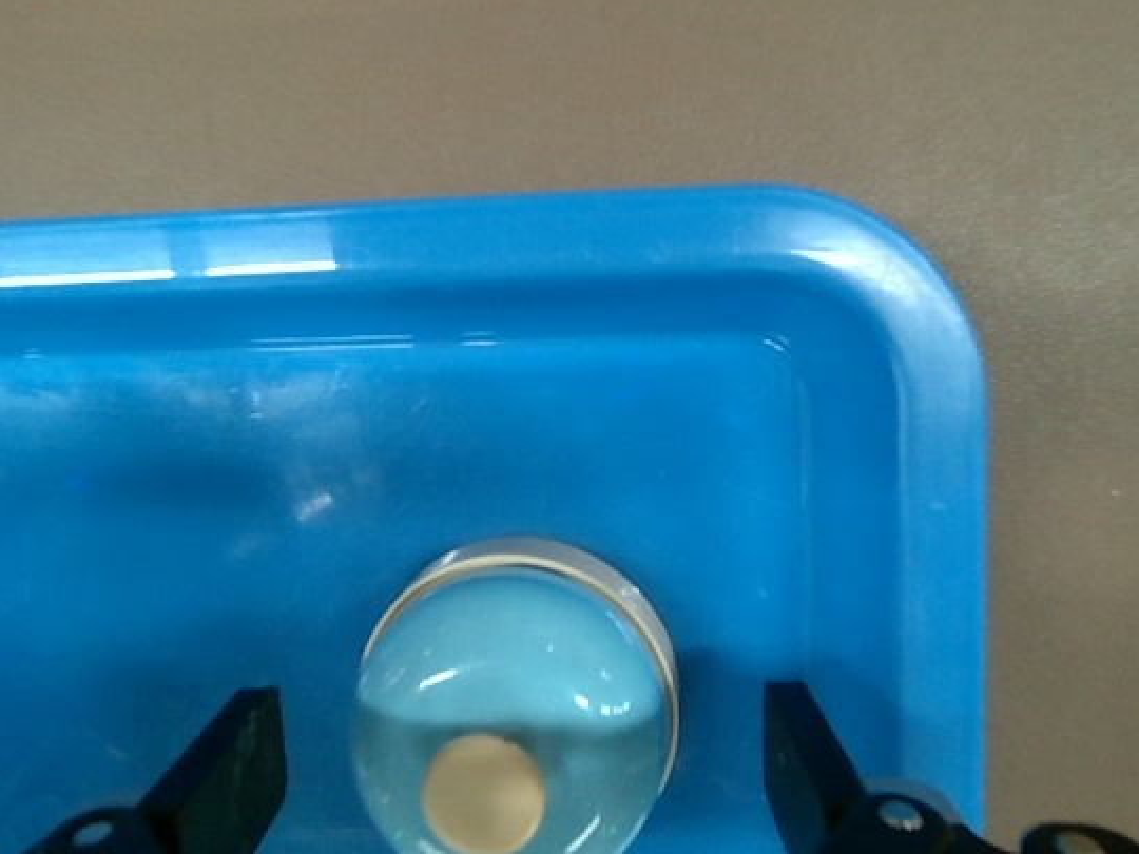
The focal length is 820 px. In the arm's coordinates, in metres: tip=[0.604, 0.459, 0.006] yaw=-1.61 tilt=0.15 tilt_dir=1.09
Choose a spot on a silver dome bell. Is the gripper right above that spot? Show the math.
Silver dome bell: pixel (515, 715)
Going straight down, the gripper lands at: (522, 698)
Error right in the picture ≈ 0.005 m
Error up in the picture ≈ 0.010 m (measured in the arm's xy plane; from this camera angle, the point appears below the landing spot)
Picture right, in the arm's axes = (cos(yaw), sin(yaw)) = (cos(-1.61), sin(-1.61)) = (-0.039, -0.999)
Picture up, in the arm's axes = (-sin(yaw), cos(yaw)) = (0.999, -0.039)
Move = error right * picture right + error up * picture up = 0.005 * (-0.039, -0.999) + 0.010 * (0.999, -0.039) = (0.010, -0.005) m
Goal = tip + move = (0.604, 0.459) + (0.010, -0.005) = (0.614, 0.454) m
Distance to move = sqrt(0.010^2 + (-0.005)^2) = 0.011 m
Lined up (within 0.02 m)? 0.011 < 0.02, so yes
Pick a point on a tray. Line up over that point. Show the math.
Tray: pixel (530, 241)
Going straight down, the gripper lands at: (522, 698)
Error right in the picture ≈ 0.008 m
Error up in the picture ≈ 0.087 m
Picture right, in the arm's axes = (cos(yaw), sin(yaw)) = (cos(-1.61), sin(-1.61)) = (-0.039, -0.999)
Picture up, in the arm's axes = (-sin(yaw), cos(yaw)) = (0.999, -0.039)
Move = error right * picture right + error up * picture up = 0.008 * (-0.039, -0.999) + 0.087 * (0.999, -0.039) = (0.087, -0.011) m
Goal = tip + move = (0.604, 0.459) + (0.087, -0.011) = (0.691, 0.448) m
Distance to move = sqrt(0.087^2 + (-0.011)^2) = 0.088 m
Lined up to begin with (within 0.02 m)? 0.088 >= 0.02, so no
